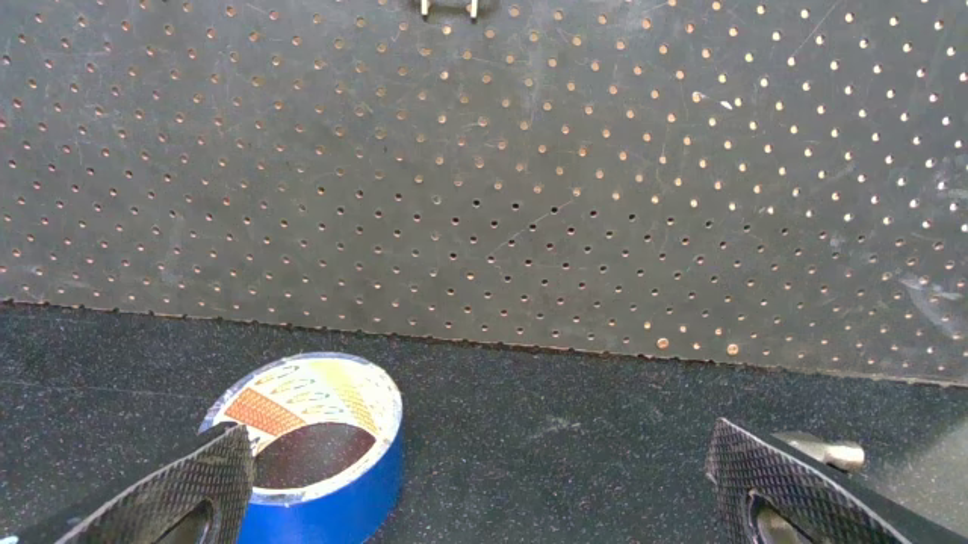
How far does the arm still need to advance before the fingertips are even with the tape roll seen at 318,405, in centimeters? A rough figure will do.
14cm
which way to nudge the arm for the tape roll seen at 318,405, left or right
Left
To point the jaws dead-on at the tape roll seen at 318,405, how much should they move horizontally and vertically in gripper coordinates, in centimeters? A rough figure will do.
10cm to the left, 12cm down
